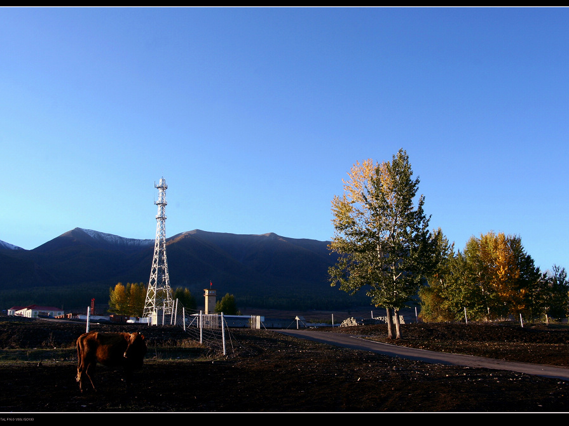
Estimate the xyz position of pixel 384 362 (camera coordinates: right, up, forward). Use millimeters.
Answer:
(3396, -5074, 14209)

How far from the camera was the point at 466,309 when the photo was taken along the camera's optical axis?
115 feet

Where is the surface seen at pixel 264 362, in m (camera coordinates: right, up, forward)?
(-0.62, -4.70, 13.16)

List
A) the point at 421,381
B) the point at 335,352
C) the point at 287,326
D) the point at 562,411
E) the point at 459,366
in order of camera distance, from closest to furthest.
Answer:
the point at 562,411
the point at 421,381
the point at 459,366
the point at 335,352
the point at 287,326

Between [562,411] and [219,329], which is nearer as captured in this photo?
[562,411]

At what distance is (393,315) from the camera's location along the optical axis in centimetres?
2999

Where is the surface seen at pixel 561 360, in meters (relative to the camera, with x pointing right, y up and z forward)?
(10.08, -5.38, 15.40)

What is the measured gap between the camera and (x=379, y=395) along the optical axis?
822 cm

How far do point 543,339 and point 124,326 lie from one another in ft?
92.6

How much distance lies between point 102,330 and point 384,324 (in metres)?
22.9

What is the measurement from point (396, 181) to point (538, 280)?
19242mm

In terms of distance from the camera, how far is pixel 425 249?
23.8m

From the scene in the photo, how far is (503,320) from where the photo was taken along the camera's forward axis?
116ft

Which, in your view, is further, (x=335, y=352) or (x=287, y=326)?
(x=287, y=326)

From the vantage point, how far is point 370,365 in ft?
43.6

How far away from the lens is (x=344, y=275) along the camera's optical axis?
24.6 meters

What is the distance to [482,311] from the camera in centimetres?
3393

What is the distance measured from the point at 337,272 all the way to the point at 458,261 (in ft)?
57.0

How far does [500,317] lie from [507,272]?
16.4 ft

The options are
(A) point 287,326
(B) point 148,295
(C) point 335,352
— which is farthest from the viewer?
(B) point 148,295

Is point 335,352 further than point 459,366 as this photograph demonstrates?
Yes

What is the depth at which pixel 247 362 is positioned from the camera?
13.0 meters

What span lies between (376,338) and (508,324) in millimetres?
12564
